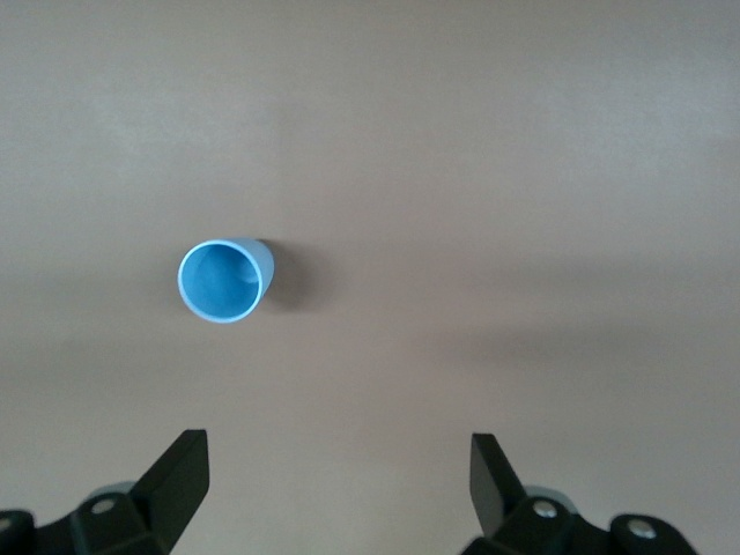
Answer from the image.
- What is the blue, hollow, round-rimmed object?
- A blue cup
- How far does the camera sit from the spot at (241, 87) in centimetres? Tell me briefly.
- About 47.3 cm from the camera.
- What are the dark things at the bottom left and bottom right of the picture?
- They are the two black fingers of a gripper.
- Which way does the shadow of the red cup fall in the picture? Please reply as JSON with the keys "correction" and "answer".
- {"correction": "The cup is blue, not red.", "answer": "Its shadow falls to the right."}
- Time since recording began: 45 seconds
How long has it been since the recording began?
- It has been 45 seconds since the recording began.
